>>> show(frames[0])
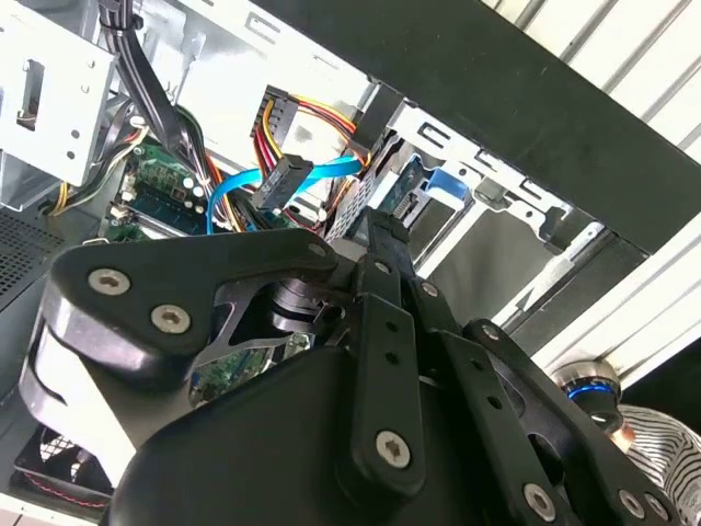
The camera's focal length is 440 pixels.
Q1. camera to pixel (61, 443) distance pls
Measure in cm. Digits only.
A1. 35.2

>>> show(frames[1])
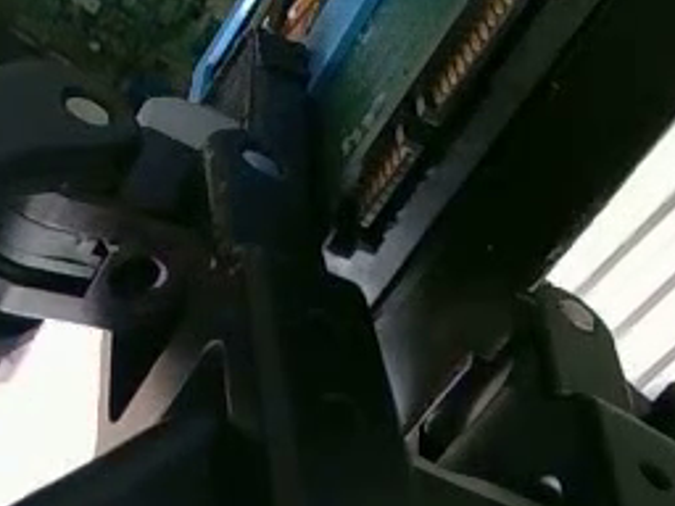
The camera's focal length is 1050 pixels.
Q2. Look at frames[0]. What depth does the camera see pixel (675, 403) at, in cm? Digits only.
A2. 70.4

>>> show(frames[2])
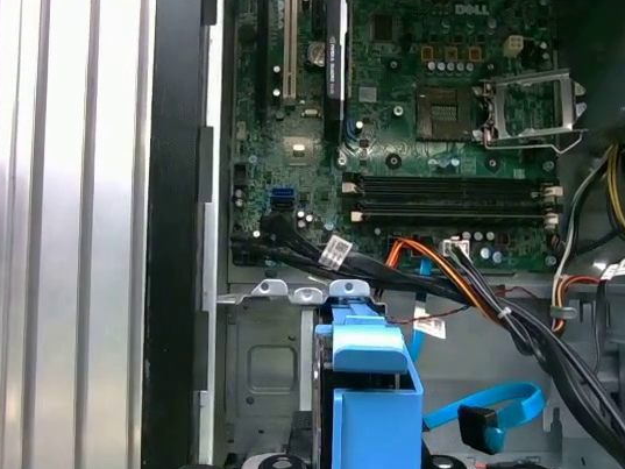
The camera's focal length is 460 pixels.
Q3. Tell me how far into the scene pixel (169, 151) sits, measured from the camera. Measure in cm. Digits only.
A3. 18.8

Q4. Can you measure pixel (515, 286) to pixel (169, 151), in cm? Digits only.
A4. 27.0

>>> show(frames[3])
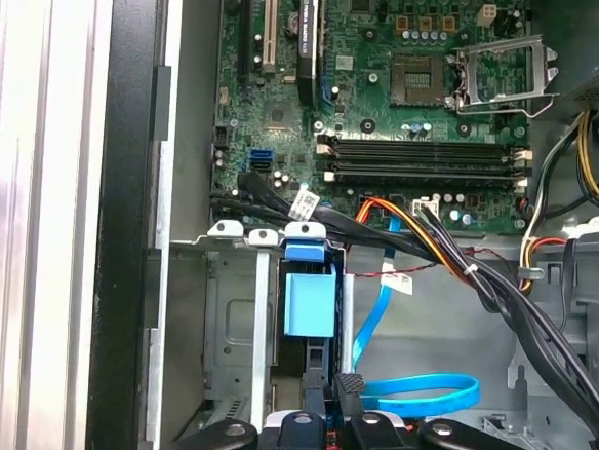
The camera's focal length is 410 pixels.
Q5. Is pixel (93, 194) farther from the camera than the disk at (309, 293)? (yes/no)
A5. Yes.

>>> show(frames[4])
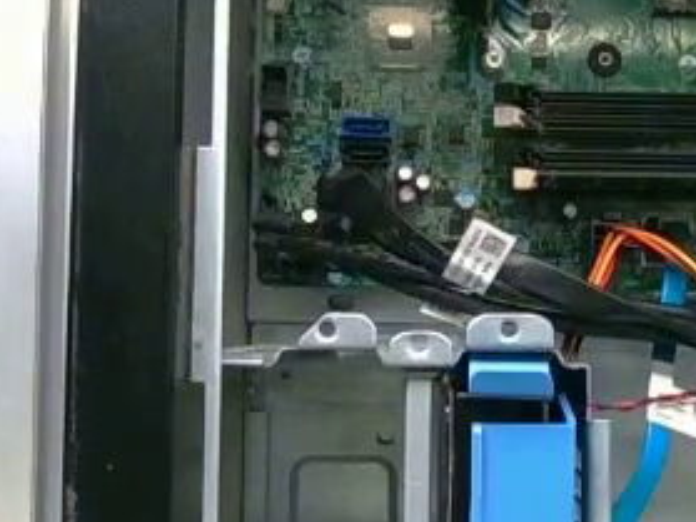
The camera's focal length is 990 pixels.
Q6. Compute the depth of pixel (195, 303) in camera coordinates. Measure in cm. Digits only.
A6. 19.1

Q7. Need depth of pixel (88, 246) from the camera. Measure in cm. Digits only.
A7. 18.6

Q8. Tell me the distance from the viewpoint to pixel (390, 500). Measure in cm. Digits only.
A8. 34.7

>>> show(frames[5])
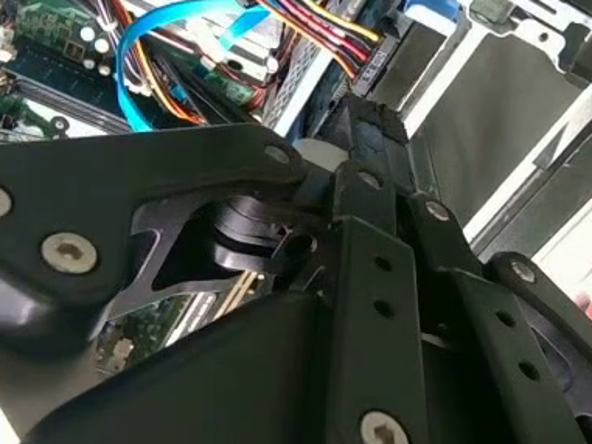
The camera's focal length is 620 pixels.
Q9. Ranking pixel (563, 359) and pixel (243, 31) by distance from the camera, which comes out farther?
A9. pixel (243, 31)

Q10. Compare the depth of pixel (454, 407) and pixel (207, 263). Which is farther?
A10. pixel (207, 263)

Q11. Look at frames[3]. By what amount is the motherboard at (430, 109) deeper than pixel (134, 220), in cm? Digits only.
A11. 15.9

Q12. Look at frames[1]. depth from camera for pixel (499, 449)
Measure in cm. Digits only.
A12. 11.3

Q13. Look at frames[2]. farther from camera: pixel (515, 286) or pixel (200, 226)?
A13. pixel (515, 286)

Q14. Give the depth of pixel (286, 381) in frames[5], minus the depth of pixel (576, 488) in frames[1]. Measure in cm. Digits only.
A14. -2.1

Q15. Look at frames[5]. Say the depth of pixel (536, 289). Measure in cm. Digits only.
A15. 11.3

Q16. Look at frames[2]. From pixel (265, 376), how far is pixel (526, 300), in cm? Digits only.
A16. 20.5

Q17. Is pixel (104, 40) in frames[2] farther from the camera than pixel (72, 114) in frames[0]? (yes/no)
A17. Yes.

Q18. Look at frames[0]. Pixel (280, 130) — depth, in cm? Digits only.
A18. 19.2

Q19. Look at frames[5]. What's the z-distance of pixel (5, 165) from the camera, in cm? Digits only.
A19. 7.9

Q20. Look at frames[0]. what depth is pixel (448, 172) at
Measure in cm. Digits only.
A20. 17.8

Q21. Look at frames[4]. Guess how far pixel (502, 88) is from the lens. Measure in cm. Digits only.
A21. 31.9

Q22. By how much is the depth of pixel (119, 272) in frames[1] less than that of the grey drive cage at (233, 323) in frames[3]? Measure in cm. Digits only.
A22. 20.9

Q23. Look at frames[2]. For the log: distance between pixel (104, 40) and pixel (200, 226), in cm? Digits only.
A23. 27.4

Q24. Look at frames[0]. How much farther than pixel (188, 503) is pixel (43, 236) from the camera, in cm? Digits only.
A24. 28.0

